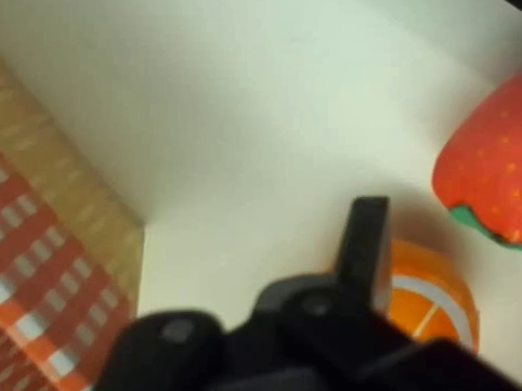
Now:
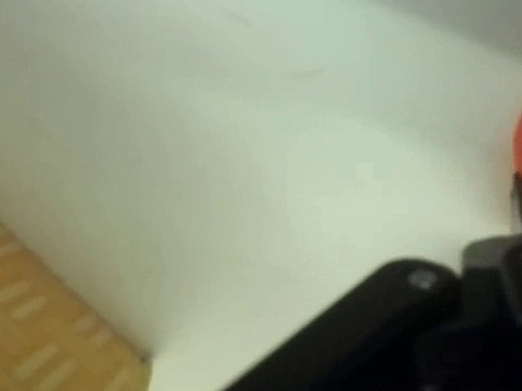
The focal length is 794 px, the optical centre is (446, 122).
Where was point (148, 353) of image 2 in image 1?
[142, 221]
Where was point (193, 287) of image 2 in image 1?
[187, 178]
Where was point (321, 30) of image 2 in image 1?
[313, 11]
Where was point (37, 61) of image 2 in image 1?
out of view
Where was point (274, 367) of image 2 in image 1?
on the gripper
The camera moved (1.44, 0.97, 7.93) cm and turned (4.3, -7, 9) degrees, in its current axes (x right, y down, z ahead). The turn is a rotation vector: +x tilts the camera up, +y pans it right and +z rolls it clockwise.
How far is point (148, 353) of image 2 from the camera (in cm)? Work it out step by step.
In image 1: (142, 221)
Lens distortion: small
Without the rotation = (142, 221) rotated by (-4.3, 7, -9) degrees = (268, 315)
Shift in x = 268 - 148 = 120 px
Pixels from centre = 268 - 446 = -178 px
Depth = (focal length * move right - pixels from centre * move ahead) / shift = (794 * 1.44 - (-178) * 7.93) / 120 = (1143.36 - (-1411.54)) / 120 = 2554.9 / 120 = 21.3 cm
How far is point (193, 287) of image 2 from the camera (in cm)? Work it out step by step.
In image 1: (187, 178)
Lens distortion: small
Without the rotation = (187, 178) rotated by (-4.3, 7, -9) degrees = (305, 267)
Shift in x = 305 - 193 = 112 px
Pixels from centre = 305 - 446 = -141 px
Depth = (focal length * move right - pixels from centre * move ahead) / shift = (794 * 1.44 - (-141) * 7.93) / 112 = (1143.36 - (-1118.13)) / 112 = 2261.49 / 112 = 20.2 cm
